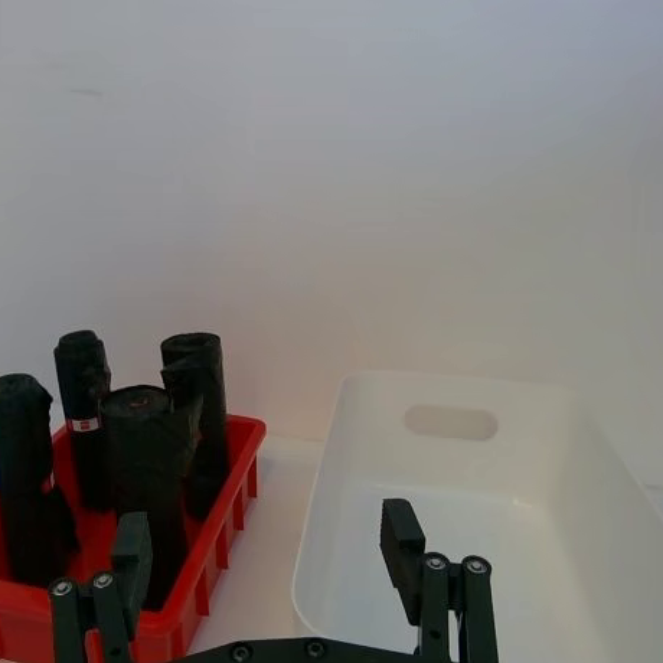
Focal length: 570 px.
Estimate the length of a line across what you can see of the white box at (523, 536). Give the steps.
Real span ≈ 21.0 cm
Edge pixels: (500, 654), (553, 388)
Span in pixels = √((553 − 500)² + (654 − 388)²) = 271 px
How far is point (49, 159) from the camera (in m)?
0.581
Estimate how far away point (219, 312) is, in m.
0.592
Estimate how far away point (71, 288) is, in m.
0.630
